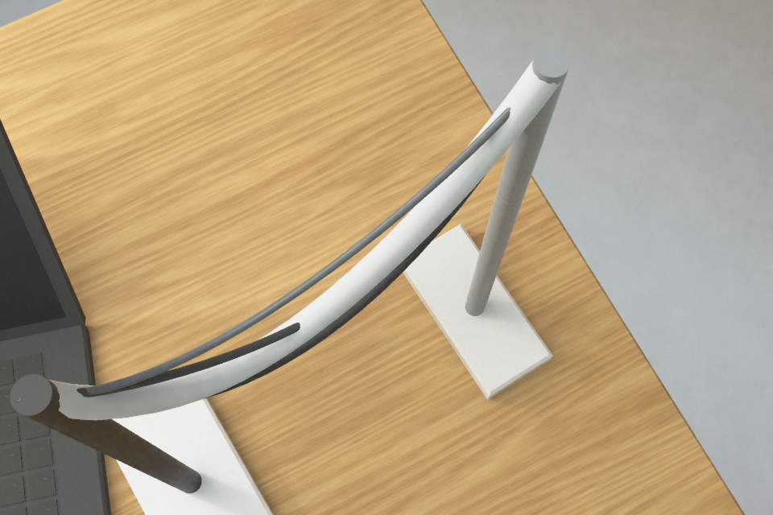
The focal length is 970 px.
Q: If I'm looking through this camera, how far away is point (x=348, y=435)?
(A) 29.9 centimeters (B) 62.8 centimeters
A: (B) 62.8 centimeters
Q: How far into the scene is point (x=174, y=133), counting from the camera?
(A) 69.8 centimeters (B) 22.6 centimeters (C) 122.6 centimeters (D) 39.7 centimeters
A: (A) 69.8 centimeters
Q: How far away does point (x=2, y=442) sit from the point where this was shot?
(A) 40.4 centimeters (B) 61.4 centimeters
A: (B) 61.4 centimeters
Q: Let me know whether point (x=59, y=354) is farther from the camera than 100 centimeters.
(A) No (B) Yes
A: (A) No
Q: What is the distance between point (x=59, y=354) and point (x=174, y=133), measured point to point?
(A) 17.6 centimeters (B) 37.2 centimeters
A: (A) 17.6 centimeters
